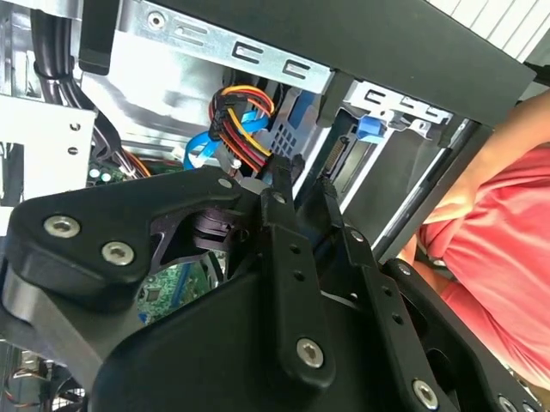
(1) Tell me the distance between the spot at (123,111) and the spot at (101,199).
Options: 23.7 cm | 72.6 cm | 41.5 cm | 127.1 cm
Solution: 23.7 cm
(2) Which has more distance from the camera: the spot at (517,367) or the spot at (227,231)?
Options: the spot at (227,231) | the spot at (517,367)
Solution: the spot at (517,367)
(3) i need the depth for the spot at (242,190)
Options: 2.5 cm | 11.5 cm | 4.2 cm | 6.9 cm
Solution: 11.5 cm
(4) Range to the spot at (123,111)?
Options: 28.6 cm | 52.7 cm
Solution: 28.6 cm
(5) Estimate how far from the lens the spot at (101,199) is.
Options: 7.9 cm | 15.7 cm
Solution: 7.9 cm
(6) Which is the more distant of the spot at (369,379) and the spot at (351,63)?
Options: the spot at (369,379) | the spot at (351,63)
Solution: the spot at (351,63)
